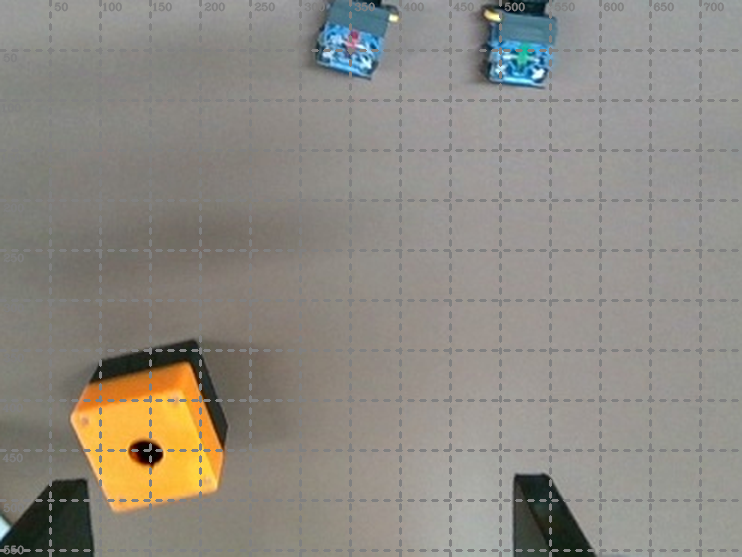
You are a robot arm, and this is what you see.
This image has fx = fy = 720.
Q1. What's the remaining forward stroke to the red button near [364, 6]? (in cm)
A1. 24.7 cm.

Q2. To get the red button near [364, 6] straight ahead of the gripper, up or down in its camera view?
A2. Up.

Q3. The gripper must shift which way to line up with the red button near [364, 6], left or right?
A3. Right.

